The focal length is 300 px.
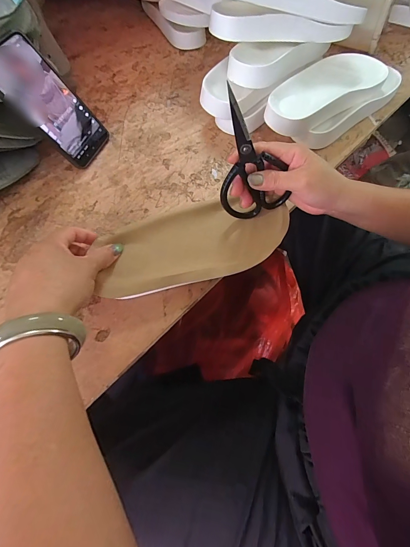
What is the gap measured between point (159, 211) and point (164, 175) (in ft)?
0.200

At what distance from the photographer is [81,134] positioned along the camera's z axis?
16.46 inches

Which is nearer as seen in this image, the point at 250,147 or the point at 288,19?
the point at 250,147

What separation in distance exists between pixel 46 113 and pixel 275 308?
0.722 meters

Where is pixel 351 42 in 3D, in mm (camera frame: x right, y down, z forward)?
(293, -467, 481)

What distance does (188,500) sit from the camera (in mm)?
436

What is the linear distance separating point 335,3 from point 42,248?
500 millimetres

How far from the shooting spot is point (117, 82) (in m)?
0.501

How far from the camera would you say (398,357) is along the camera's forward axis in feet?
0.698

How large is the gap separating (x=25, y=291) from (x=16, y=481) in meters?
0.129

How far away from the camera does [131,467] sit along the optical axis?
0.445 m

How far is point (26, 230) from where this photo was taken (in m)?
0.415

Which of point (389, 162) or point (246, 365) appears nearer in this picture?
point (246, 365)

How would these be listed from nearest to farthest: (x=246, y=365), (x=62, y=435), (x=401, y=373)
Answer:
(x=401, y=373)
(x=62, y=435)
(x=246, y=365)

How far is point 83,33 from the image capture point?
559 millimetres

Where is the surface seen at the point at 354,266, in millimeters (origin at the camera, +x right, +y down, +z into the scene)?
(272, -20, 509)

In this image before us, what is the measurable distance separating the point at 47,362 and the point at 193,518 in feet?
1.022

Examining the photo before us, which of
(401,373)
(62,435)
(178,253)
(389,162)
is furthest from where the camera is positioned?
(389,162)

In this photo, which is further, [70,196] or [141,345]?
[70,196]

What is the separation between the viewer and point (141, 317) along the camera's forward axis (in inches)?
14.41

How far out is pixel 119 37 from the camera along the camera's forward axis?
541mm

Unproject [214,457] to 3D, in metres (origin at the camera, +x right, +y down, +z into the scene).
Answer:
(0.018, 0.229, 0.444)

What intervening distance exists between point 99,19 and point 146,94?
0.266 metres
